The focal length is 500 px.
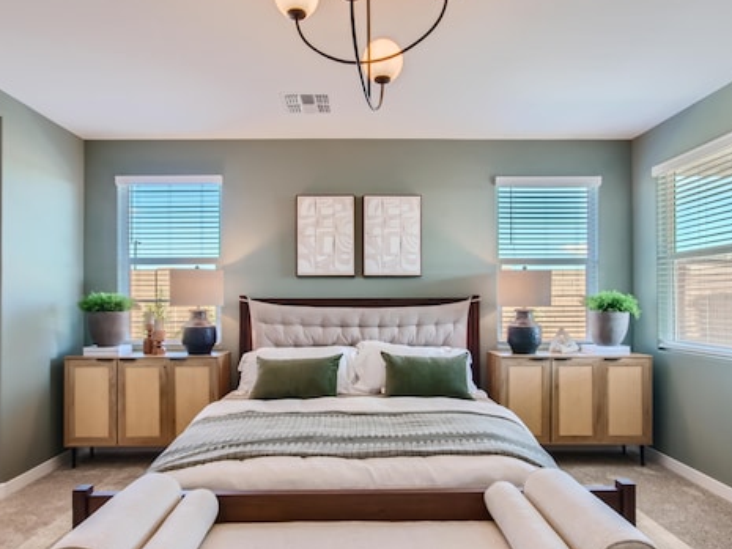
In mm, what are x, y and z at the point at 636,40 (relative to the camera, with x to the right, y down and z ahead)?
(1459, -1264, 2772)

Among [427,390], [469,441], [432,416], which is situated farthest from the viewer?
[427,390]

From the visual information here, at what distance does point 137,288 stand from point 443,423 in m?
3.13

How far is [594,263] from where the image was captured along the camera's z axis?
4.54 metres

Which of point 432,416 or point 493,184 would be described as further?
point 493,184

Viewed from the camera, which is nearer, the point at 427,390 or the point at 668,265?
the point at 427,390

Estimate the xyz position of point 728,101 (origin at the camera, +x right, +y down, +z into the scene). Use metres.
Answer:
(2.40, -1.14, 3.41)

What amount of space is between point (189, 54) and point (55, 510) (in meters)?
2.90

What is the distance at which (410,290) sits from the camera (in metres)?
4.42

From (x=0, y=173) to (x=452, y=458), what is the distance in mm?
3398

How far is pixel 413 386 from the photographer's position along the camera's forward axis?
3336 millimetres

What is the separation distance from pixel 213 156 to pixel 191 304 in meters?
1.36

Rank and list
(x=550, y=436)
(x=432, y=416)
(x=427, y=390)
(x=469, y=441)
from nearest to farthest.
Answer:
(x=469, y=441)
(x=432, y=416)
(x=427, y=390)
(x=550, y=436)

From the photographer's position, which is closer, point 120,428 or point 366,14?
point 366,14

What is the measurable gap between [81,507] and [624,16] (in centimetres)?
326

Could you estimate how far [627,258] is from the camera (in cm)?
452

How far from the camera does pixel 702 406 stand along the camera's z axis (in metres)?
3.60

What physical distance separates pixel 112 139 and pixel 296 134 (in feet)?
5.45

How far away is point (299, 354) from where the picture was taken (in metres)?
3.66

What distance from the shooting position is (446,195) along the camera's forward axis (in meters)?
4.47

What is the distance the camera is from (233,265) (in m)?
4.40

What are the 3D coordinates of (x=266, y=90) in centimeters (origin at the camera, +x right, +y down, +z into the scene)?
(-67, -123, 337)

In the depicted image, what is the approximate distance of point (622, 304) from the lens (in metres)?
4.10
